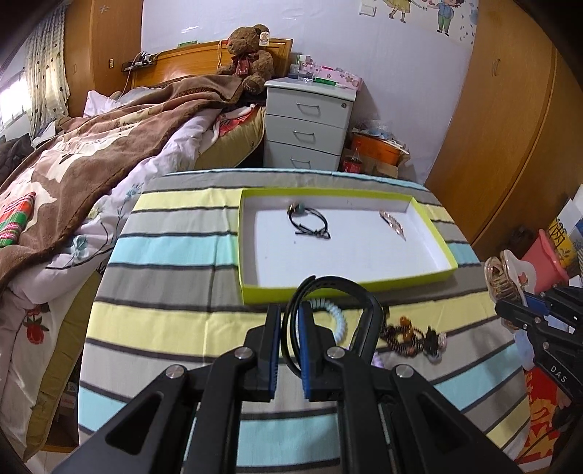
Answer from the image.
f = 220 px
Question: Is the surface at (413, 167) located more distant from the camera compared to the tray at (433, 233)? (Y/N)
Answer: Y

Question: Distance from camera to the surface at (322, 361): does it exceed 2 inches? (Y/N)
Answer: Y

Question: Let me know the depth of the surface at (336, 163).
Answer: 1.004 metres

